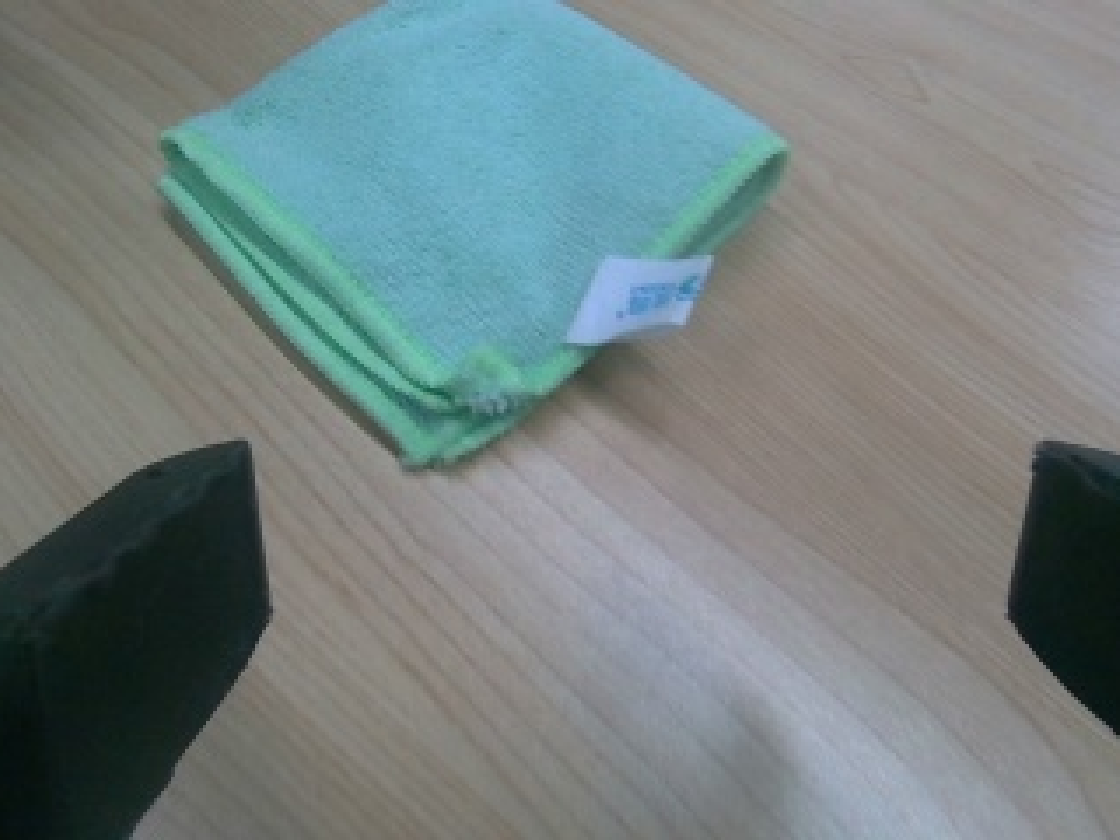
[INFO] the white tag_width: 2.6 centimeters
[INFO] lens-to-white tag distance: 17.6 centimeters
